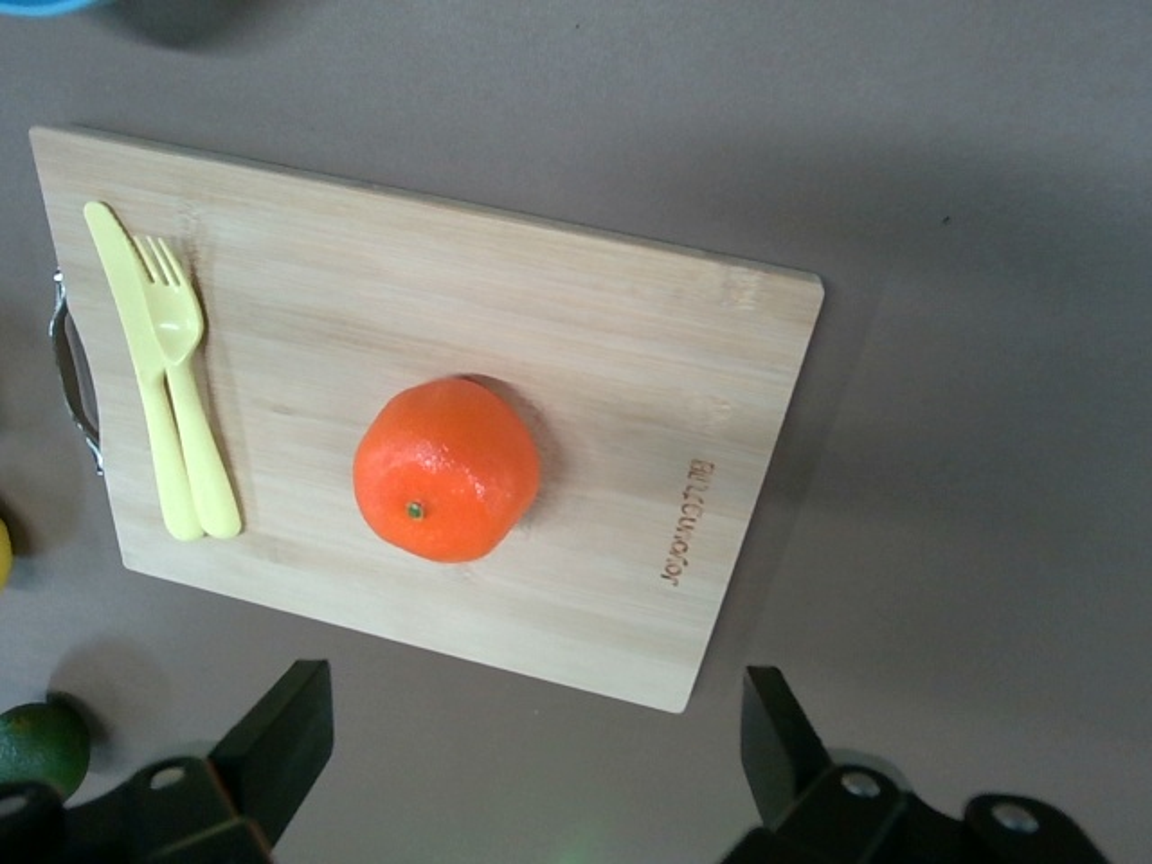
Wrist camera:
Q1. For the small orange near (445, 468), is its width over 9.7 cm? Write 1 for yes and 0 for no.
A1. 0

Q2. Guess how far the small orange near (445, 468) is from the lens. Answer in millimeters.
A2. 265 mm, roughly.

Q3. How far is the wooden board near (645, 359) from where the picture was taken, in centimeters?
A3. Close to 28.6 cm.

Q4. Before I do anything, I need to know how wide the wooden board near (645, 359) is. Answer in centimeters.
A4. I'd put it at 32.4 cm.

